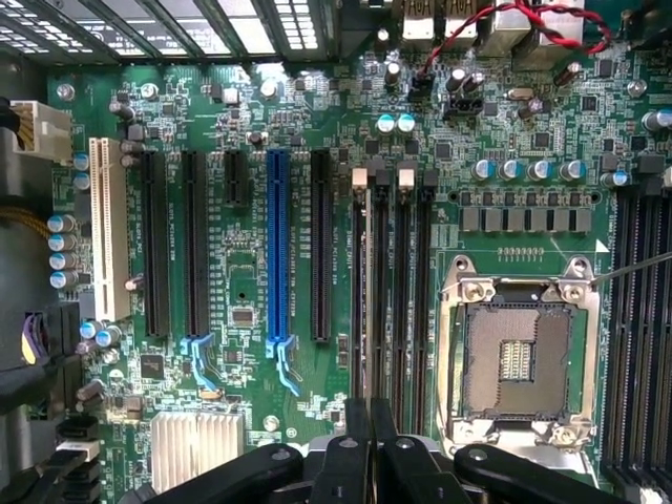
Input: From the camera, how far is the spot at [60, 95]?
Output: About 0.200 m from the camera.
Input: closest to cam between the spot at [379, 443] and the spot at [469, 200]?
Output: It looks like the spot at [379, 443] is nearer.
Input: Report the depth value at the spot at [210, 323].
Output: That's 0.208 m.
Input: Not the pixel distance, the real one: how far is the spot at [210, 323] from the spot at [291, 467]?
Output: It comes to 0.131 m.
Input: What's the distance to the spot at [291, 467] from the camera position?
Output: It's about 0.089 m away.
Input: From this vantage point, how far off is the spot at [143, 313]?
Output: Estimated at 0.209 m.
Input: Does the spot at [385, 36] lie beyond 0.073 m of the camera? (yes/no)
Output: yes
